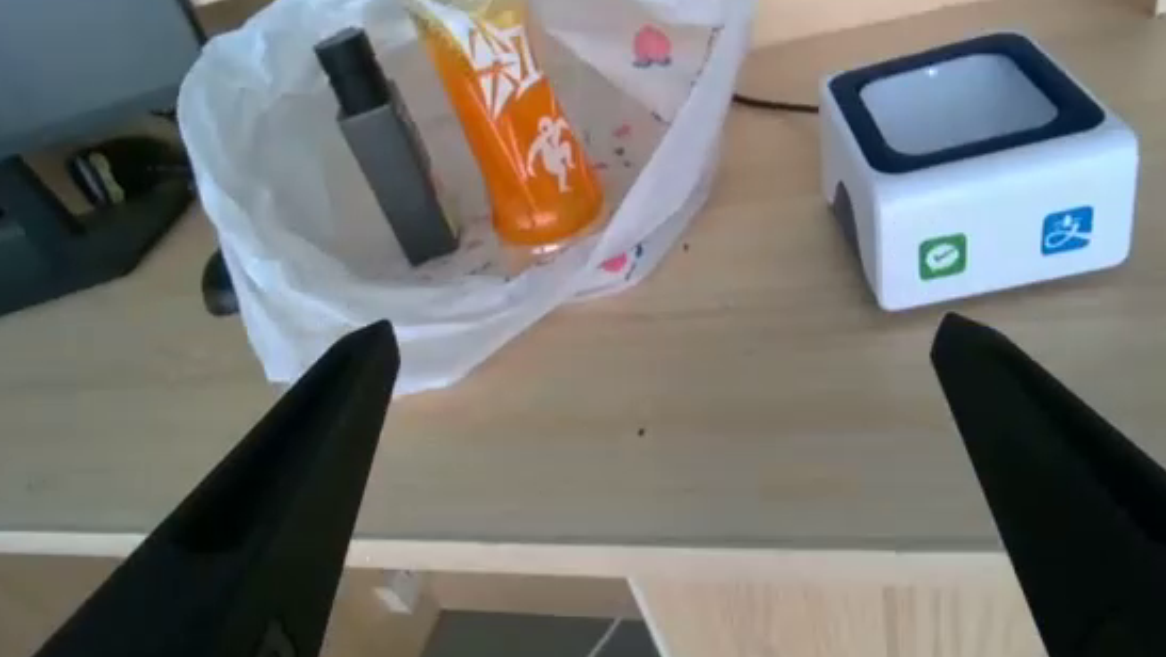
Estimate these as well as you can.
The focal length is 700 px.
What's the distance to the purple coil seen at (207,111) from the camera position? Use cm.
purple coil not found
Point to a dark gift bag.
no dark gift bag in this image
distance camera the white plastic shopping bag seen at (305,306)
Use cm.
35.7
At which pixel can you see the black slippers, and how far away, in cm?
no black slippers in view
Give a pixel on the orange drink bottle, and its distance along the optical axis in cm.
(508,114), 35.5 centimetres
